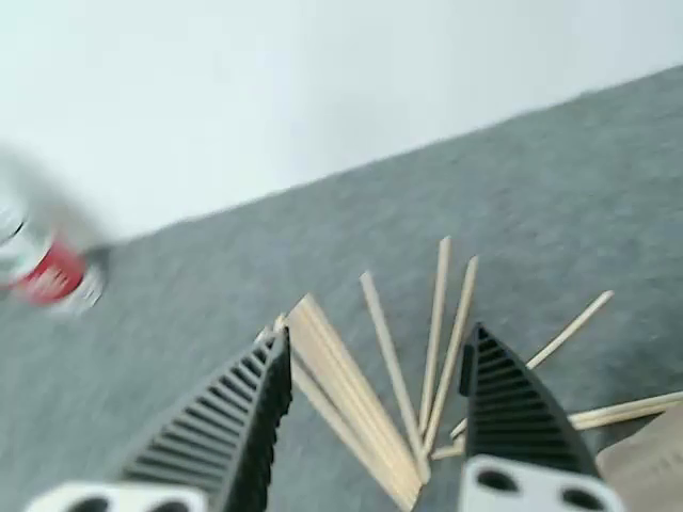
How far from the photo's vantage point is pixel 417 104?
47.8 cm

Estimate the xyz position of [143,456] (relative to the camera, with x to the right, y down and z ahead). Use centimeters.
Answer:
(-3.2, 3.5, 8.3)

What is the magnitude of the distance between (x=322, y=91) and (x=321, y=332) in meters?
0.22

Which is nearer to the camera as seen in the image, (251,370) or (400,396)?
(251,370)

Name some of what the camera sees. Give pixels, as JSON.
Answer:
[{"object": "basket", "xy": [651, 460]}]

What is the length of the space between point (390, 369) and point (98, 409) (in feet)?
0.81

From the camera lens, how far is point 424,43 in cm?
42.3

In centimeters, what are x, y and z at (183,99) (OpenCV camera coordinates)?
(-12.7, -13.0, 42.0)

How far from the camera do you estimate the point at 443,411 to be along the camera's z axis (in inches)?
15.08

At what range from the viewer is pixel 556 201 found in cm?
47.6

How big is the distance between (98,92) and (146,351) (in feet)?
0.73

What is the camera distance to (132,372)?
42.2 centimetres

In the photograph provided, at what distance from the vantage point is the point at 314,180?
0.53 meters

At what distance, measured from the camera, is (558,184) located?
1.597 ft

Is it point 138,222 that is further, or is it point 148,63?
point 138,222

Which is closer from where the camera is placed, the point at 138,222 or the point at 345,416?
the point at 345,416

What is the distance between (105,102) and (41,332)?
0.718 feet

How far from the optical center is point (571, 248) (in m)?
0.45
